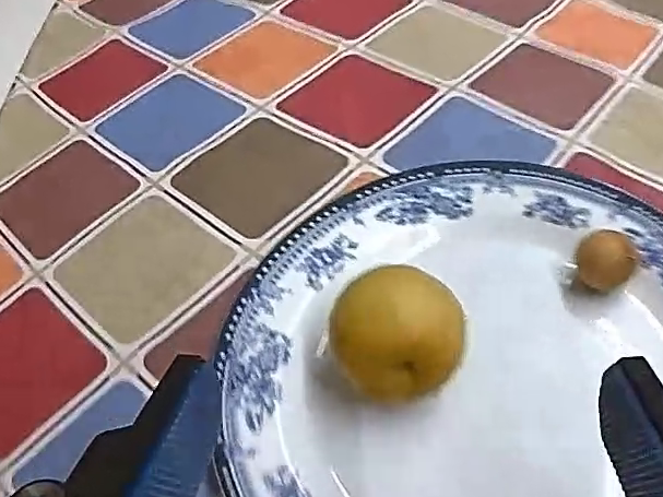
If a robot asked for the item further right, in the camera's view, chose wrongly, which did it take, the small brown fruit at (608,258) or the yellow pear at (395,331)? The yellow pear
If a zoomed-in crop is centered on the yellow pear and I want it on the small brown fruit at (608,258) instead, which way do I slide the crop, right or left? Right
